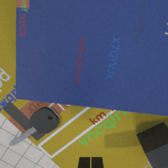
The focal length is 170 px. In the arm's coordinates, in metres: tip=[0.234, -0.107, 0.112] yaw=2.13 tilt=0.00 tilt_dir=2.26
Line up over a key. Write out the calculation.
Key: pixel (39, 124)
Where the gripper would land: (90, 145)
Error right in the picture ≈ -0.044 m
Error up in the picture ≈ 0.023 m
Picture right, in the arm's axes = (cos(yaw), sin(yaw)) = (cos(2.13), sin(2.13)) = (-0.531, 0.848)
Picture up, in the arm's axes = (-sin(yaw), cos(yaw)) = (-0.848, -0.531)
Move = error right · picture right + error up · picture up = -0.044 · (-0.531, 0.848) + 0.023 · (-0.848, -0.531) = (0.004, -0.050) m
Goal = tip + move = (0.234, -0.107) + (0.004, -0.050) = (0.238, -0.157) m
Length of the move = √(0.004² + (-0.050)²) = 0.050 m
Lined up before moving (within 0.02 m)? 0.050 ≥ 0.02, so no
